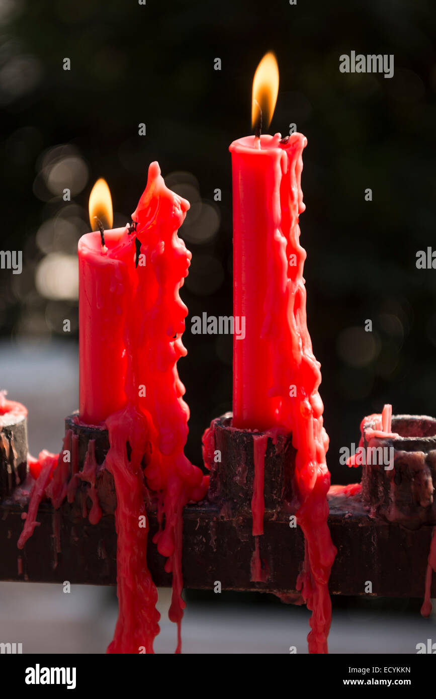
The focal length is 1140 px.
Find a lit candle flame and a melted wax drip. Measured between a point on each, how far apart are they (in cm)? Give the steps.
Lit candle flame: pixel (265, 92), depth ≈ 50.8 cm
Melted wax drip: pixel (308, 396), depth ≈ 50.9 cm
Difference in the image plane ≈ 13.7 cm
Depth difference = 50.9 − 50.8 = 0.1 cm
Total distance = √(difference in the image plane² + depth difference²) = √(13.7² + 0.1²) = 13.7 cm
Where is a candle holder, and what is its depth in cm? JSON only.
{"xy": [244, 467], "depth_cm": 50.7}
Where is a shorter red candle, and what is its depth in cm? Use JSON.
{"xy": [103, 315], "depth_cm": 52.1}
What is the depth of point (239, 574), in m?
0.521
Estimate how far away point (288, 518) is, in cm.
51.4
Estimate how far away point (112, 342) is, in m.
0.527
